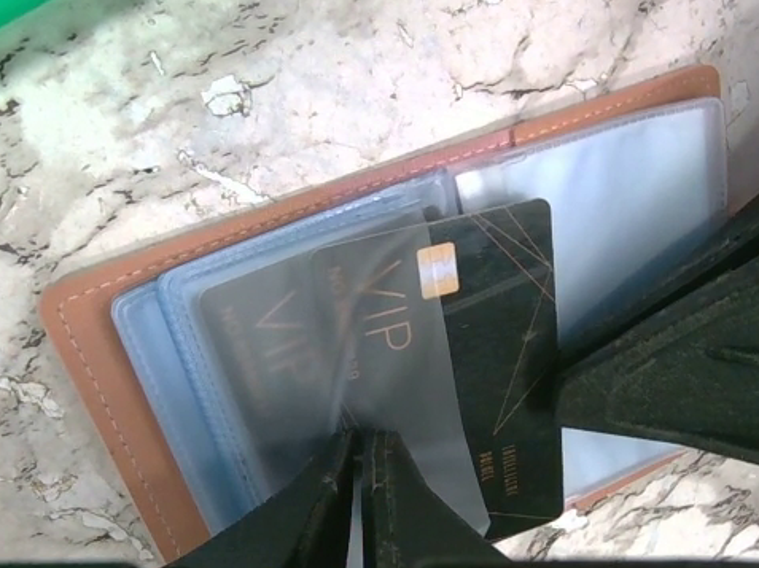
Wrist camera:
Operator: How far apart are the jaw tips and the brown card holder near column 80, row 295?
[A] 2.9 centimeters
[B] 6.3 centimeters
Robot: B
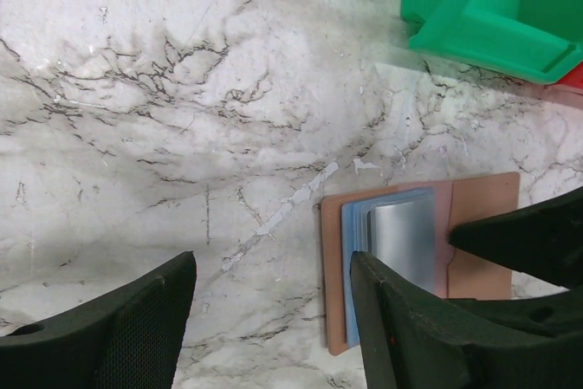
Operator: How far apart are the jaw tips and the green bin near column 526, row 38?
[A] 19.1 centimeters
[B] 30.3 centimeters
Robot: A
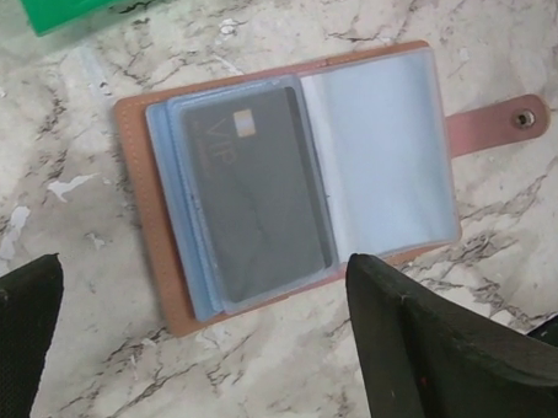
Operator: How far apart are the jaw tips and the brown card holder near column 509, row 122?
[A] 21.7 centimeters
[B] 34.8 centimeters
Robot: A
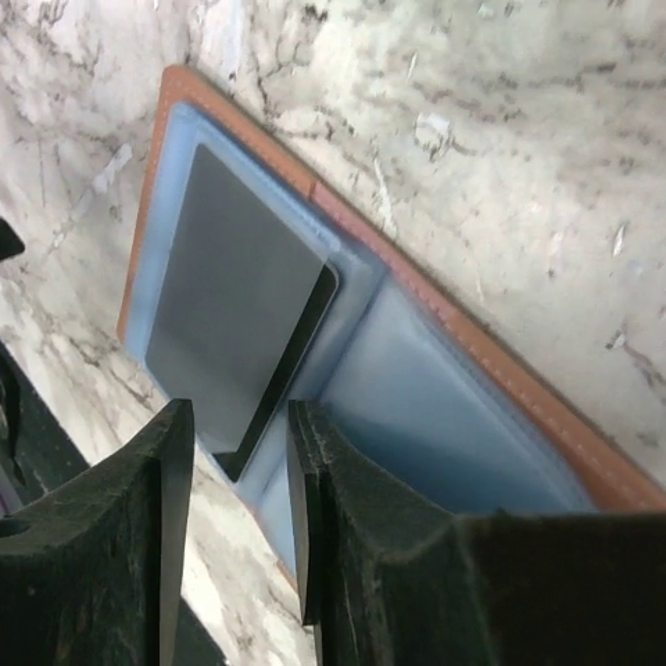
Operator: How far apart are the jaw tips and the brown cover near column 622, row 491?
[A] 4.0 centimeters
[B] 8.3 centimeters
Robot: B
